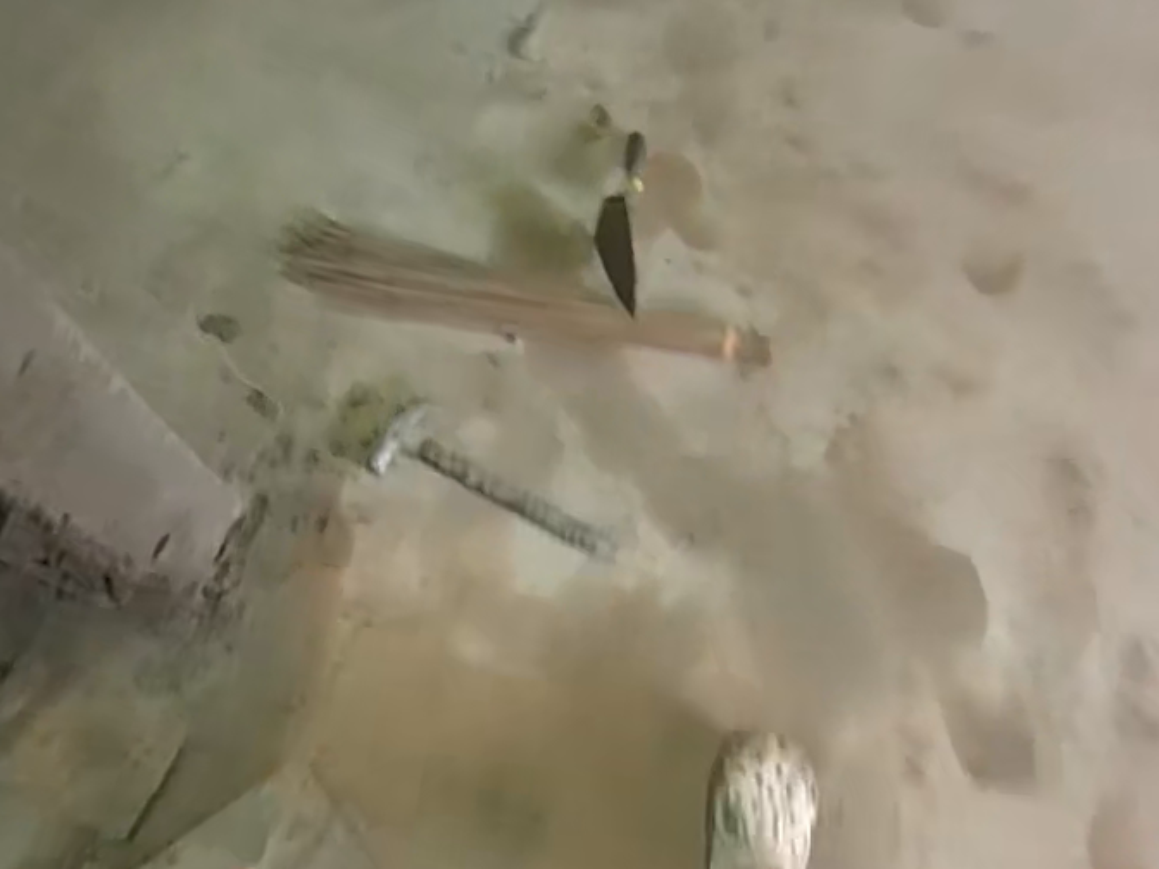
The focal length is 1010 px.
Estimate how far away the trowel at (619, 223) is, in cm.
142.3
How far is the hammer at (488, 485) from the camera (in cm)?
127.9
